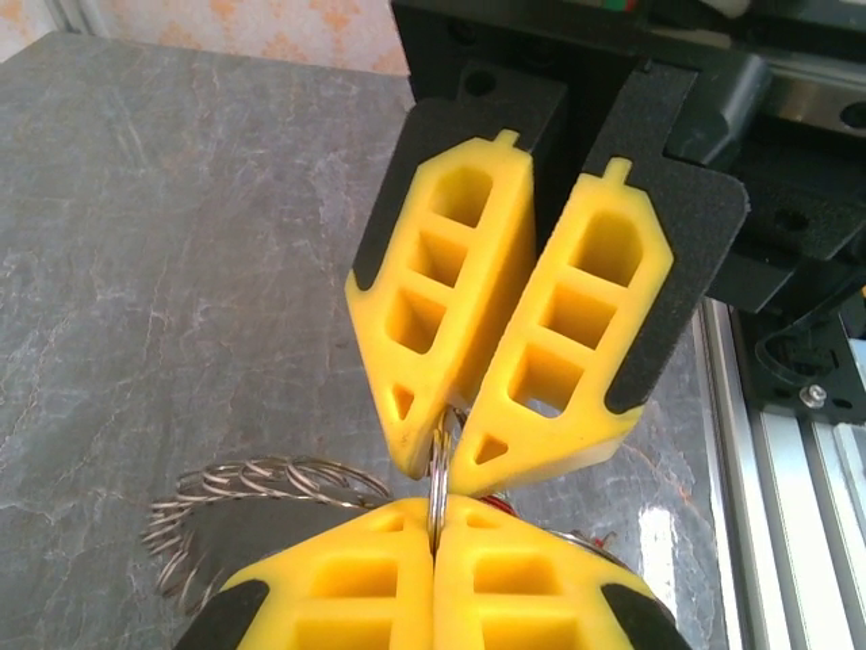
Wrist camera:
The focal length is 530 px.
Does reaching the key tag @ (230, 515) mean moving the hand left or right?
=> My answer: left.
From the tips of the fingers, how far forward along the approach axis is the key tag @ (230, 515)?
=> 13.3 centimeters from the fingertips.
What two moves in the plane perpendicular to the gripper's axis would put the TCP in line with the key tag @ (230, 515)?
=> Shift 10.5 centimeters to the left and 13.5 centimeters down.
